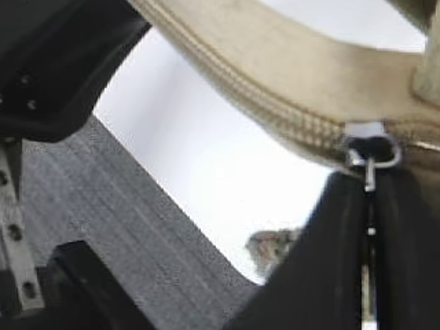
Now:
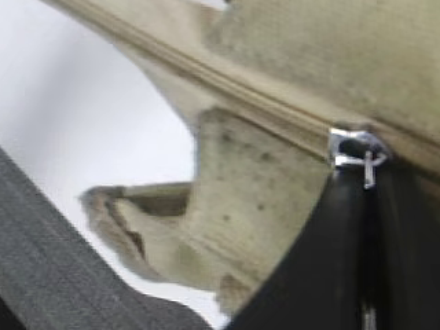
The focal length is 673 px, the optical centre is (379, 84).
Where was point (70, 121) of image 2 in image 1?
[182, 112]
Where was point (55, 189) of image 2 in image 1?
[167, 177]
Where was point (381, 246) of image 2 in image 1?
on the gripper
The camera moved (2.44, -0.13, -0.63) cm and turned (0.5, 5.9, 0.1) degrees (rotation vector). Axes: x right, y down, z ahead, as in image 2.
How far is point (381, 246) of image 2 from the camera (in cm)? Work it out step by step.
In image 1: it moves with the camera, so can't triangulate
Depth: about 9.8 cm
